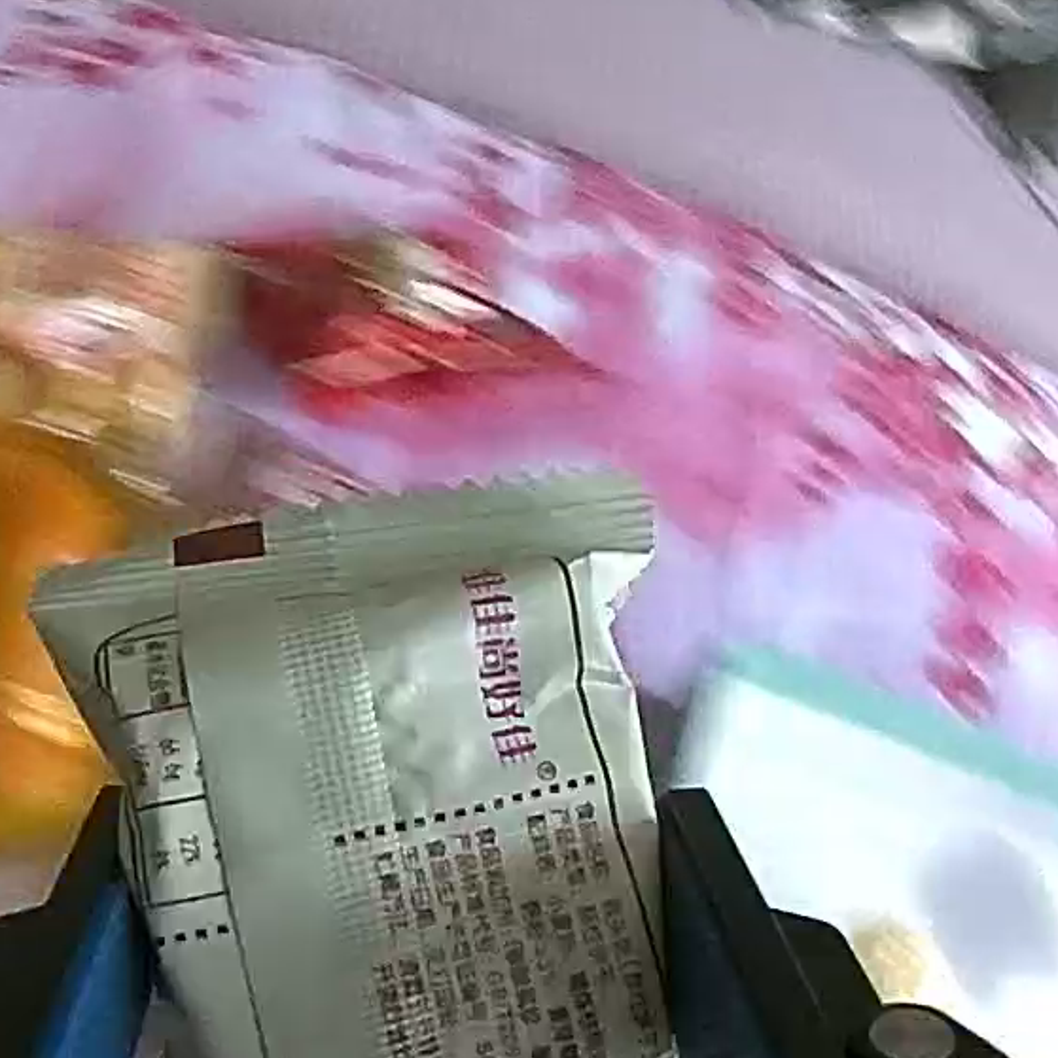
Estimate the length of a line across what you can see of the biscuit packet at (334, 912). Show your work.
Real span ≈ 4.7 cm
Edge pixels: (157, 951), (655, 842)
Span in the image = √((655 − 157)² + (951 − 842)²) = 510 px
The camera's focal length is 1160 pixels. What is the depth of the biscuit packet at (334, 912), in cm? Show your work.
Distance = focal length × real span ÷ span in the image = 1160 × 4.7 ÷ 510 = 10.7 cm
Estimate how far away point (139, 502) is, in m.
0.23
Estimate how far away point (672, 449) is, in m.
0.34
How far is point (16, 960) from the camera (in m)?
0.09
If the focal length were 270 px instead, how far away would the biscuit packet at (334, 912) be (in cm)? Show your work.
Distance = focal length × real span ÷ span in the image = 270 × 4.7 ÷ 510 = 2.5 cm
